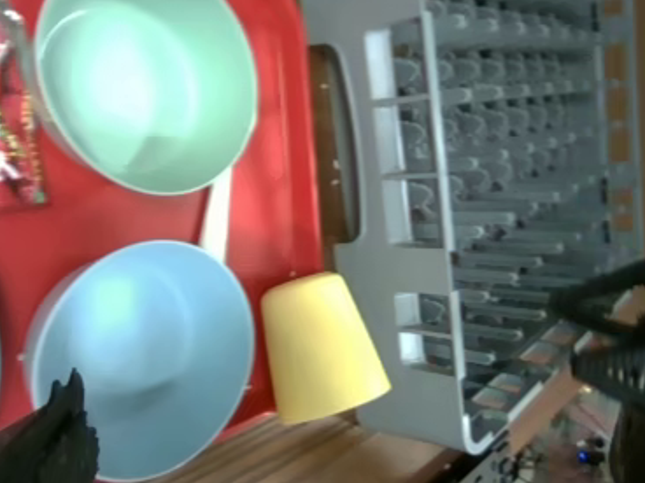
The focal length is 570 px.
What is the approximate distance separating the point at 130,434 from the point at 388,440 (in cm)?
26.7

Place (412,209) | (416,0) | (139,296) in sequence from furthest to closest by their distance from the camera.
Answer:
(412,209) > (416,0) > (139,296)

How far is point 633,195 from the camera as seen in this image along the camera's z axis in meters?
0.741

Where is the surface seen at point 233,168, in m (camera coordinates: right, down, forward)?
(-0.057, -0.047, 0.373)

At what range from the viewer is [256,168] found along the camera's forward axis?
0.387m

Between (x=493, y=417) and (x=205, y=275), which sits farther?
(x=493, y=417)

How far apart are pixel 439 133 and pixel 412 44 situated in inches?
2.41

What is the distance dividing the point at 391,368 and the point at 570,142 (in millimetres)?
452

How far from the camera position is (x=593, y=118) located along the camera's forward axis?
73.3 cm

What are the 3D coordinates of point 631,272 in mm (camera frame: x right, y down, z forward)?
(169, 17, 301)

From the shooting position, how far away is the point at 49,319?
0.270 meters

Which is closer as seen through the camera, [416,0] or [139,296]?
[139,296]

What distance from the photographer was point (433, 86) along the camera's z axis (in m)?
0.365

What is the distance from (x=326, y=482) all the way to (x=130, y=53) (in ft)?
1.112

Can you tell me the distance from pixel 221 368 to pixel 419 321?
15.8 cm

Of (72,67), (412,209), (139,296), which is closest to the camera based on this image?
(72,67)

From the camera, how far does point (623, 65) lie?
0.709 m

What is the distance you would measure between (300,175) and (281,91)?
60 mm

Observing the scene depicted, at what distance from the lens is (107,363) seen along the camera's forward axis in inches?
12.33

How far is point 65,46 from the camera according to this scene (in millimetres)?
291

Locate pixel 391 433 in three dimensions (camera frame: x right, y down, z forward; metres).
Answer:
(0.056, 0.154, 0.458)

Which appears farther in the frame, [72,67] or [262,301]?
[262,301]

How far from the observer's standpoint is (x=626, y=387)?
25.4 cm
